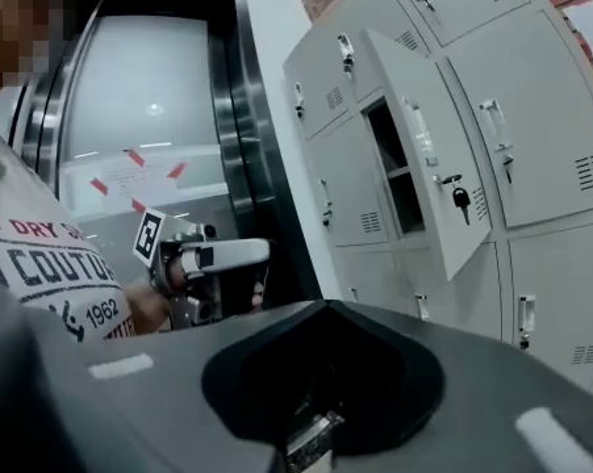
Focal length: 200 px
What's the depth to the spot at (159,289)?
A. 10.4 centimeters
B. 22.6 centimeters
B

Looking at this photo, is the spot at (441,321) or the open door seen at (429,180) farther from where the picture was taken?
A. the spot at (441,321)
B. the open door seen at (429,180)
A

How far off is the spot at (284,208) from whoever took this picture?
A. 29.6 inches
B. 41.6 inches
A

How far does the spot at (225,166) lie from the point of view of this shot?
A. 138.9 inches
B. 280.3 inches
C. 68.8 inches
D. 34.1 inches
D

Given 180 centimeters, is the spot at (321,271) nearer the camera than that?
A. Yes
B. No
A

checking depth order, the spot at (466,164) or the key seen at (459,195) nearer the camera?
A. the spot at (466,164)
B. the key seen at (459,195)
B

